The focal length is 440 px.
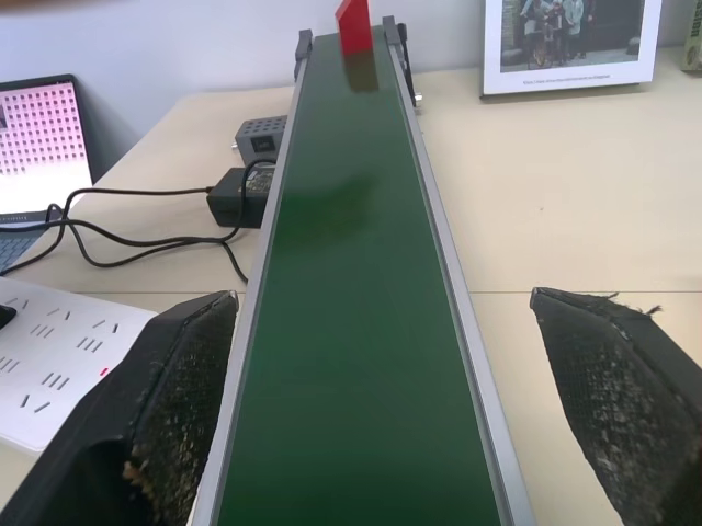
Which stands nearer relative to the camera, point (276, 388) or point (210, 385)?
point (210, 385)

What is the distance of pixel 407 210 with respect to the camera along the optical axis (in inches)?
9.14

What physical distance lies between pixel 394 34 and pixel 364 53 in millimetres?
53

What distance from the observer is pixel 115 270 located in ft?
1.197

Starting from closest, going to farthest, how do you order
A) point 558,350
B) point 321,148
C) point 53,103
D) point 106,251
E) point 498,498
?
1. point 558,350
2. point 498,498
3. point 321,148
4. point 106,251
5. point 53,103

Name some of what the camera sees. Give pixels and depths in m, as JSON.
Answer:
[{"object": "small red plastic toy brick", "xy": [355, 25], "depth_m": 0.473}]

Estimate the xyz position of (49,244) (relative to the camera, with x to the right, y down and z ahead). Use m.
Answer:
(-0.293, -0.019, 0.416)

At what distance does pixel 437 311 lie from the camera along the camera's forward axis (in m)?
0.176

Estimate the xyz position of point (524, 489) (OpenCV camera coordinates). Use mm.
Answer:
(50, 65, 123)

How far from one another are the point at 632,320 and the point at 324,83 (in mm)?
393

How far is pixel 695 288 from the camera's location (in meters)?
0.250

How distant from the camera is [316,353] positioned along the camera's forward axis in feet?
0.560

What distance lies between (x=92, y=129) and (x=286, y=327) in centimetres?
80.3

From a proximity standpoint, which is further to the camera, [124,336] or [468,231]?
[468,231]

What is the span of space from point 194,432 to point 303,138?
278mm

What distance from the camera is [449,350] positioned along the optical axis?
161 millimetres

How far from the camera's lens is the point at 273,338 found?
0.591 ft

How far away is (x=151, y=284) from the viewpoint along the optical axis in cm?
34.3
